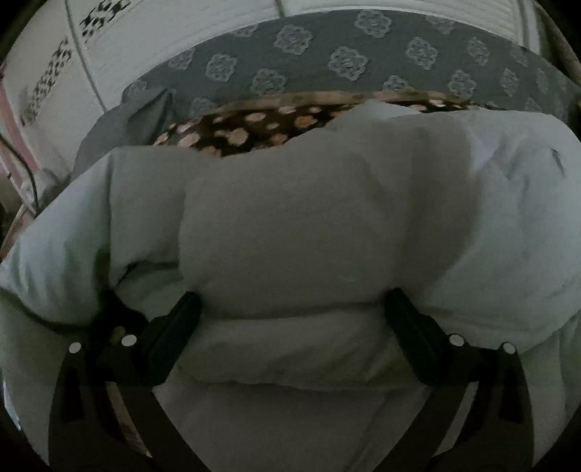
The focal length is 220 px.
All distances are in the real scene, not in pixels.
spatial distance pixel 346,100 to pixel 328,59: 10.6 cm.
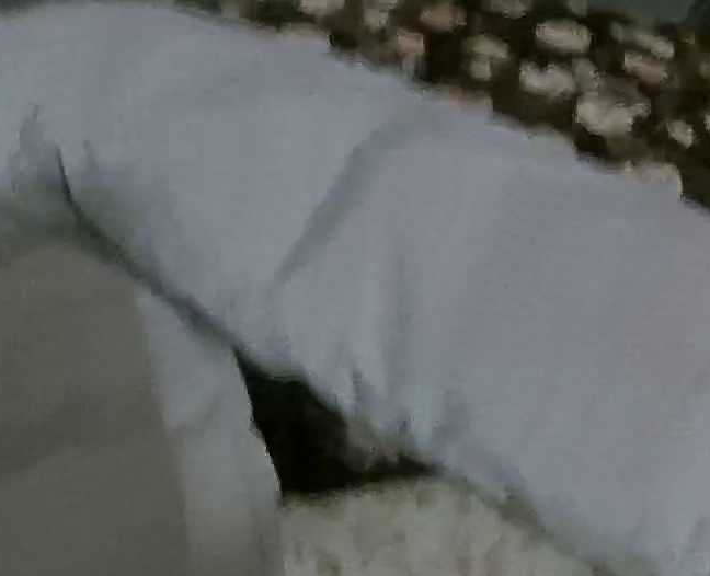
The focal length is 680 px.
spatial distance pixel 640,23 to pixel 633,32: 3.2 cm.
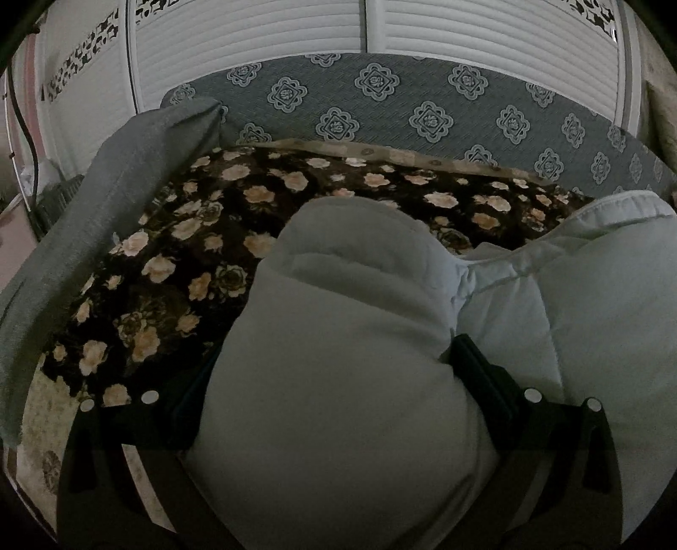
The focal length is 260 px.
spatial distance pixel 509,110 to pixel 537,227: 27.9 cm.
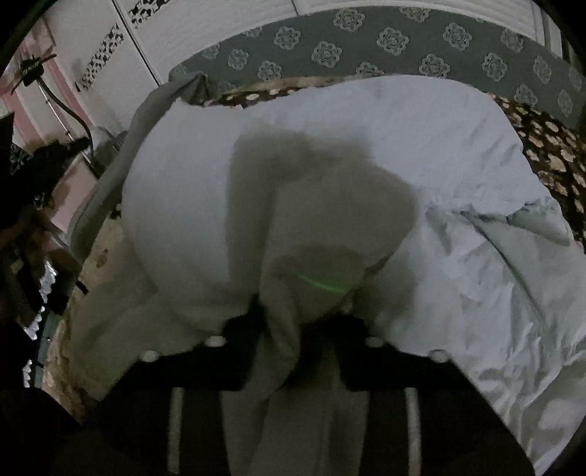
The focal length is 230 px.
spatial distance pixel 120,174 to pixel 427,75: 83.9 cm.
